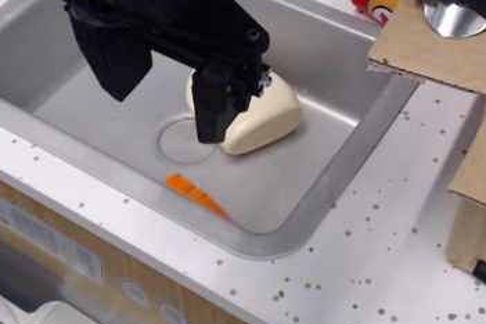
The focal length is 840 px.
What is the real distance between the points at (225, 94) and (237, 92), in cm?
1.1
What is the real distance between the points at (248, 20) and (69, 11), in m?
0.080
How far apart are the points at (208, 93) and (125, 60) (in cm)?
6.3
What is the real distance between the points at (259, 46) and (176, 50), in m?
0.044
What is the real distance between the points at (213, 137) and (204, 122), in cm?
1.0
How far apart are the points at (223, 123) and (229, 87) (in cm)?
2.2
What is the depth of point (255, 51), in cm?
31.2
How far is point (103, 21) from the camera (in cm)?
35.0
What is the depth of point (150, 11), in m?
0.319
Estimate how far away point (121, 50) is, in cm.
37.1
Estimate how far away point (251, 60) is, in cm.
32.1
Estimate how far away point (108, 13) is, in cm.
35.2
